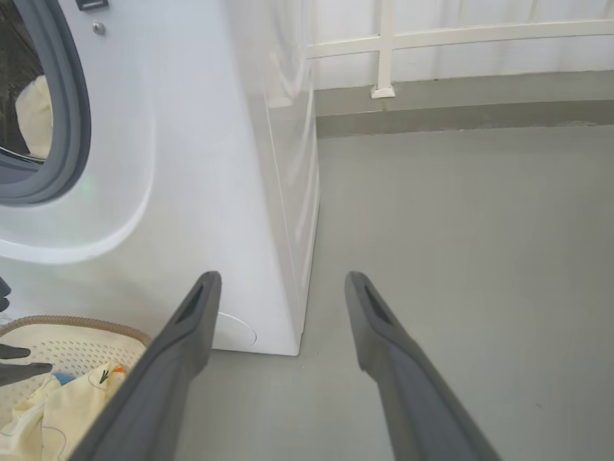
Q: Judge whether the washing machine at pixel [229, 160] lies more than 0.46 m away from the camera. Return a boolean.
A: false
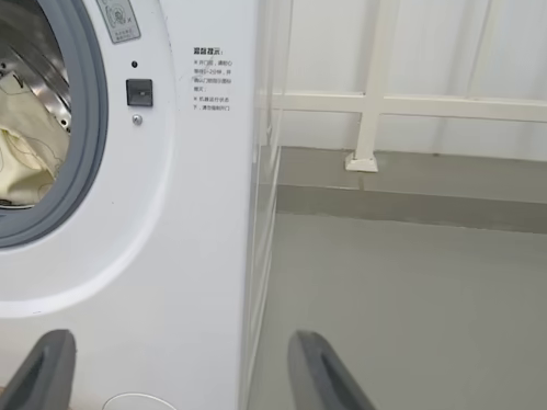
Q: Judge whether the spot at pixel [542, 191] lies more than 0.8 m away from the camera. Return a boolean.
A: true
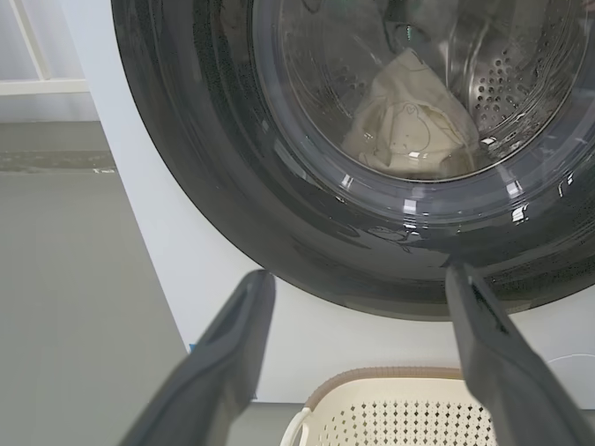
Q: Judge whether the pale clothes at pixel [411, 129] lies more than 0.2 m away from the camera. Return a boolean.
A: true
